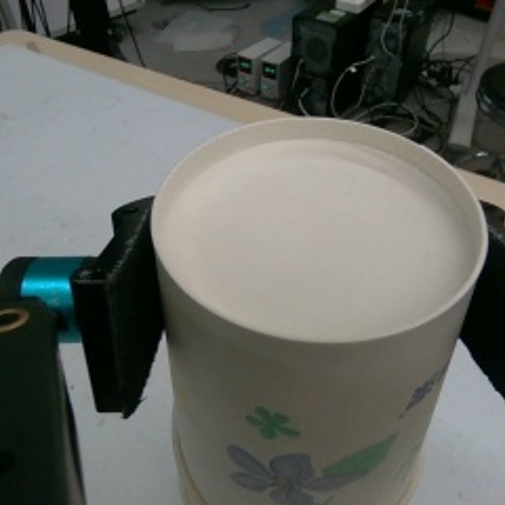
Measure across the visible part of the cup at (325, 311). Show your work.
True size ≈ 5.3 cm
Edge pixels: (165, 311), (463, 311)
Size in pixels = 463 - 165 = 298 px
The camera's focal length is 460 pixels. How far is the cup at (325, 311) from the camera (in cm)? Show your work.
Depth = focal length * true size / size in pixels = 460 * 5.3 / 298 = 8.2 cm
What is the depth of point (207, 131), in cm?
47.7
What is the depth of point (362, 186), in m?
0.10
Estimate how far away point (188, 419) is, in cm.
10.3
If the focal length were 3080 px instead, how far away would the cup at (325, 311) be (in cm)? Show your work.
Depth = focal length * true size / size in pixels = 3080 * 5.3 / 298 = 54.8 cm
